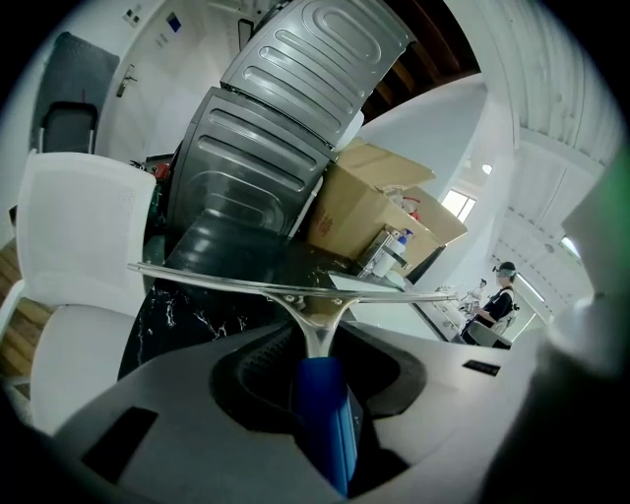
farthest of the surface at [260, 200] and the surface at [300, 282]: The surface at [260, 200]
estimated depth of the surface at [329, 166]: 27 inches
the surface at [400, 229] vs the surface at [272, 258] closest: The surface at [272, 258]
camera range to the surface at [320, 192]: 28 inches
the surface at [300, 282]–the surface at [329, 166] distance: 25 inches
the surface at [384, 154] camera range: 23 inches
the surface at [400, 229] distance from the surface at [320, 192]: 16 inches
